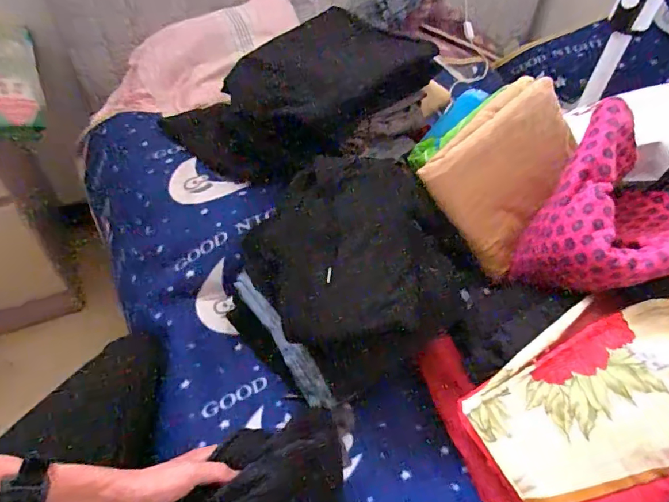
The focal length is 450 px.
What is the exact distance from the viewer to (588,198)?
61.5 centimetres

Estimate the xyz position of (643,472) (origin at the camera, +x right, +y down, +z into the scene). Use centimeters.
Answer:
(37.1, 26.6, 53.2)

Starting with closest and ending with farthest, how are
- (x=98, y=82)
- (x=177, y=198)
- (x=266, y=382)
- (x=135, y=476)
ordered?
(x=135, y=476) < (x=266, y=382) < (x=177, y=198) < (x=98, y=82)

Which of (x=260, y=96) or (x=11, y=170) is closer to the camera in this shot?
(x=260, y=96)

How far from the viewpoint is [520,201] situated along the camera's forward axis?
76.8 centimetres

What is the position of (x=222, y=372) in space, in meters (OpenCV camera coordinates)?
(-0.170, 0.185, 0.697)

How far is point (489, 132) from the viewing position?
72.2 cm

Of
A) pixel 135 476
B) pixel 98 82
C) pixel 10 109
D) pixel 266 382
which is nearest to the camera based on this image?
pixel 135 476

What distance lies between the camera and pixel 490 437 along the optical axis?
53.1 centimetres

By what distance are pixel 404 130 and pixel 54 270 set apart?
1.032 metres

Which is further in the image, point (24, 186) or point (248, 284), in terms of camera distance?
point (24, 186)

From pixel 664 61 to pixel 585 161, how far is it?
2.715 feet

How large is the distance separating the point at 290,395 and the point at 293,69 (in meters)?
0.571

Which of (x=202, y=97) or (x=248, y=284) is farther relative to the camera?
(x=202, y=97)

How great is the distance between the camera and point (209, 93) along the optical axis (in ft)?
3.842

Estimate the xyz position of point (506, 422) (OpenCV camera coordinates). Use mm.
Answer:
(206, 205, 538)

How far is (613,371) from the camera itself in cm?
57.0

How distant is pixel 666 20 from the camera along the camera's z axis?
1126 millimetres

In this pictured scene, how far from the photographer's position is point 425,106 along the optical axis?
2.752ft

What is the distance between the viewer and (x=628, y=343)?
0.594 meters

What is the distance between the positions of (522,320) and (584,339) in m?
0.090

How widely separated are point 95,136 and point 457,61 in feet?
3.142

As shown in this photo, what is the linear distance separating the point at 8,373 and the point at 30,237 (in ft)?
1.321
